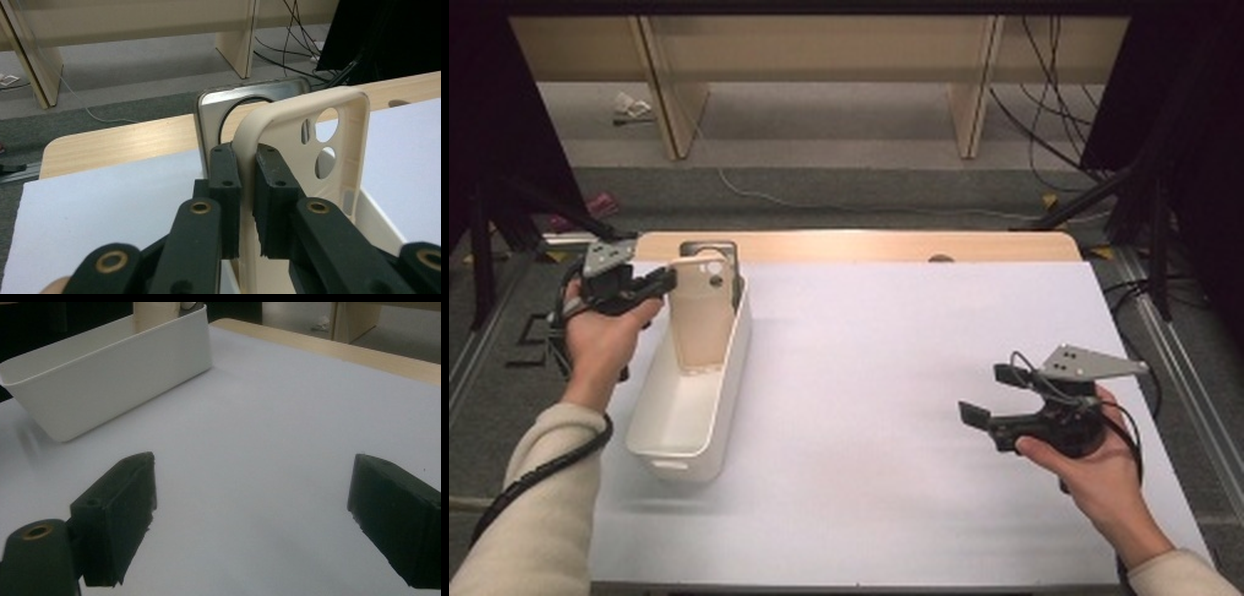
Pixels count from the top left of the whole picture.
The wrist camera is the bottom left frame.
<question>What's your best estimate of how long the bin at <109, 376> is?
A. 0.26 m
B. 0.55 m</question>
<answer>A</answer>
